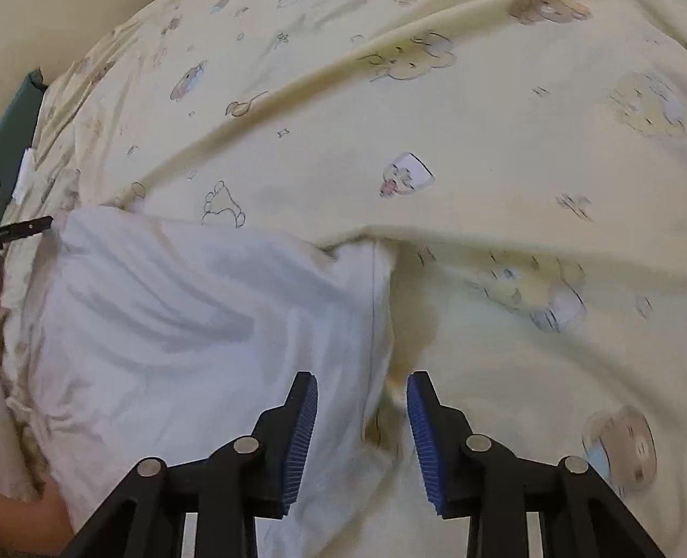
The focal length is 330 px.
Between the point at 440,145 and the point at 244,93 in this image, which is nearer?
the point at 440,145

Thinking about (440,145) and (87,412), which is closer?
(440,145)

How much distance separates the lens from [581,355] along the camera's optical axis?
0.12 metres

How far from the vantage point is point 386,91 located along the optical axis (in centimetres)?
20.9

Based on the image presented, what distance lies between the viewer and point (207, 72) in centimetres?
31.4

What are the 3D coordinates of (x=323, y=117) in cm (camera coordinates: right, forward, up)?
(-1.5, 22.4, 11.9)

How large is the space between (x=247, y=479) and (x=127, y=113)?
56.5 cm

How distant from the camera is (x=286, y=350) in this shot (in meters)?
0.18

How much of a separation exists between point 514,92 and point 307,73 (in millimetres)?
168

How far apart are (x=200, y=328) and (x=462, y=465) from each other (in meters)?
0.19

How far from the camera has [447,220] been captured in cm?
16.5

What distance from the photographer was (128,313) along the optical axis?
249 millimetres

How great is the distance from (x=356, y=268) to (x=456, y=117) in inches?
4.69

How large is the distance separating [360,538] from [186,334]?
178mm

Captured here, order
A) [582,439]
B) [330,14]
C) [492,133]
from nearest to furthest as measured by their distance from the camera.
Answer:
[582,439] < [492,133] < [330,14]

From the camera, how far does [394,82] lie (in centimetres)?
20.8

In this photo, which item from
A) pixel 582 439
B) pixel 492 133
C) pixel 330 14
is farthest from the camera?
pixel 330 14

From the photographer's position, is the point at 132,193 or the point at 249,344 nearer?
the point at 249,344

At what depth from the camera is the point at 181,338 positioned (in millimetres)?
220

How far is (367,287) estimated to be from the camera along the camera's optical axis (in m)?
0.17

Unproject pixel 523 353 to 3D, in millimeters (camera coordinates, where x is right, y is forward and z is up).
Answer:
(84, 136, -35)

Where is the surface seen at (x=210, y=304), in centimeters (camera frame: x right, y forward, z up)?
(-8.9, 20.8, -1.6)

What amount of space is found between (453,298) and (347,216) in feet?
0.25
